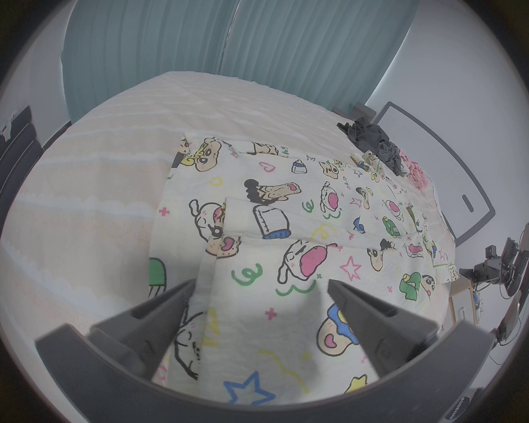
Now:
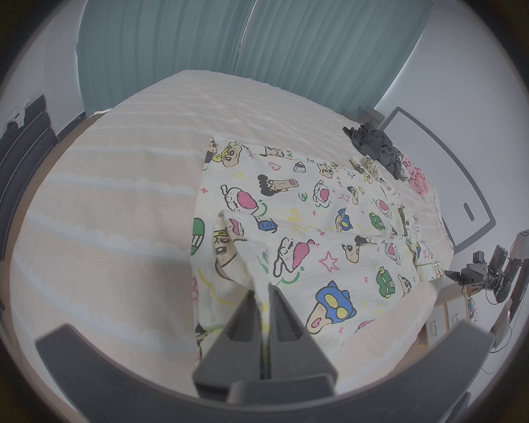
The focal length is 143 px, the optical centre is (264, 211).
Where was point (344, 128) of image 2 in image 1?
[338, 124]
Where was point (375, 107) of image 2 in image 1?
[366, 103]
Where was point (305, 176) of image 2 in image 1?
[307, 178]
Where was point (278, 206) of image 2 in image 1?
[276, 223]
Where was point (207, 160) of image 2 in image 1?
[174, 165]
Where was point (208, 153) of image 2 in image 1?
[178, 155]
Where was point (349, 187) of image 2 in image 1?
[358, 189]
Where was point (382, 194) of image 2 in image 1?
[390, 194]
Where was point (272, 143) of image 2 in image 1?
[263, 139]
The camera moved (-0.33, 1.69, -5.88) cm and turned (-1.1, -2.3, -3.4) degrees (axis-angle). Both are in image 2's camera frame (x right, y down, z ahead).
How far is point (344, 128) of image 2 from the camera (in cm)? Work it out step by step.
In image 1: (338, 124)
Lens distortion: too large to triangulate
Estimated depth ≈ 66.4 cm
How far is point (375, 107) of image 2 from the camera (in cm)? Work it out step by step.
In image 1: (366, 103)
Lens distortion: too large to triangulate
Estimated depth ≈ 131.9 cm
